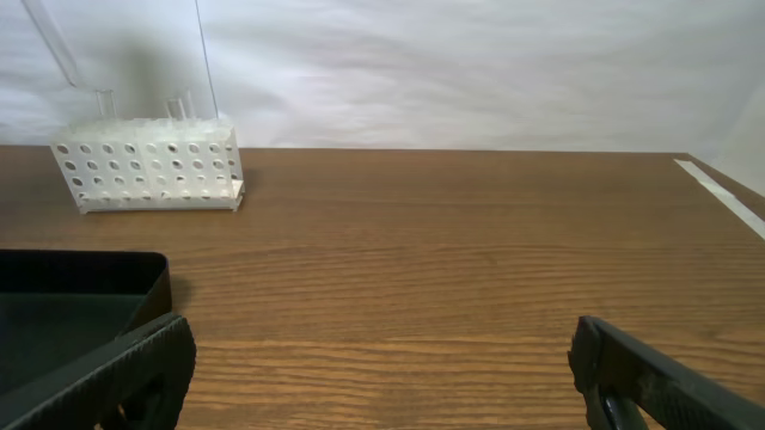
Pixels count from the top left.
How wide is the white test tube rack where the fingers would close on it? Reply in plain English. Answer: To fit around the white test tube rack, the fingers should spread 101 millimeters.
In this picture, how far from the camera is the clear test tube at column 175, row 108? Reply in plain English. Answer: Looking through the camera, the clear test tube at column 175, row 108 is about 588 millimeters away.
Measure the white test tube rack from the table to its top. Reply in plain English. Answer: The white test tube rack stands 90 millimeters high.
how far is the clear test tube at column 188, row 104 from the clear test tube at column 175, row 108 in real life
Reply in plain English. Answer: Straight-line distance, the clear test tube at column 175, row 108 to the clear test tube at column 188, row 104: 22 millimeters.
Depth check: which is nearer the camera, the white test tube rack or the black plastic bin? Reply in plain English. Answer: Of the two, the white test tube rack and the black plastic bin, the one nearest the camera is the black plastic bin.
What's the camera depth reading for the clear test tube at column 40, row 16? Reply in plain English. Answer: The distance from the camera to the clear test tube at column 40, row 16 is 519 millimeters.
